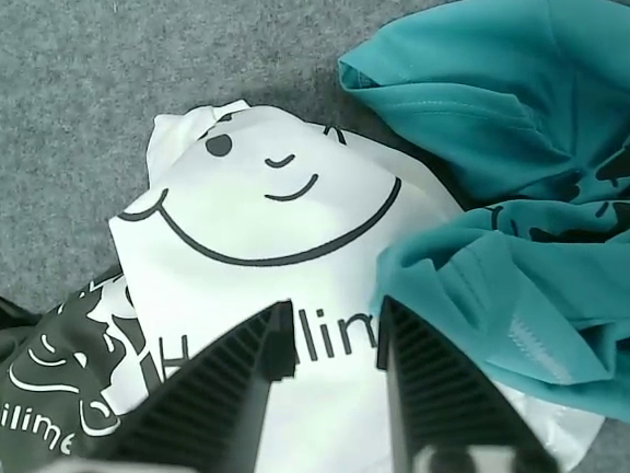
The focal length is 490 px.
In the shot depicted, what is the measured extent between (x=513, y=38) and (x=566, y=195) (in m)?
0.079

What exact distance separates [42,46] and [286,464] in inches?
12.32

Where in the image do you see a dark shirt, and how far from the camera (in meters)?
(35, 389), 0.276 meters

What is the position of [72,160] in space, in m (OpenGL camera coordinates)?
(-0.157, 0.049, -0.324)

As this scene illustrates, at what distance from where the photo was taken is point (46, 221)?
0.328 meters

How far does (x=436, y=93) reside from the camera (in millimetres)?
238

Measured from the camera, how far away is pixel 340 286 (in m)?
0.171

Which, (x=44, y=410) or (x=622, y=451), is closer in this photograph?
(x=622, y=451)

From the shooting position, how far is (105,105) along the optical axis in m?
0.317

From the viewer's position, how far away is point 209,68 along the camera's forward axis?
29.7 centimetres

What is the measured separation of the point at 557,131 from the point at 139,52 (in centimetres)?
24.7

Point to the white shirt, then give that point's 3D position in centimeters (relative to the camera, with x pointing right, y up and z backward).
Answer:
(271,230), at (-1.5, 0.2, -17.6)

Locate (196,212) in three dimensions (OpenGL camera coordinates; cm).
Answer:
(-4.2, 0.8, -17.6)

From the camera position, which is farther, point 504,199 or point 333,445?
point 504,199

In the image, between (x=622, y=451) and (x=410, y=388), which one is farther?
(x=622, y=451)

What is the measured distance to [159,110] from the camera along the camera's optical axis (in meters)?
0.306

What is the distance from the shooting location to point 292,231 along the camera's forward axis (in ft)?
0.576

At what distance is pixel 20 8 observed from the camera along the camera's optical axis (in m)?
0.340

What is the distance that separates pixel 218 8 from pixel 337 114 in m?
0.101
